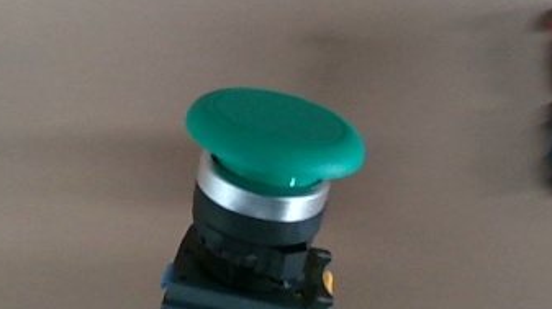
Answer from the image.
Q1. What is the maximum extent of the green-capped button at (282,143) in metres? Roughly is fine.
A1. 0.04 m

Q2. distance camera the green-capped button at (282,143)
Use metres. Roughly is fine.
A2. 0.13 m

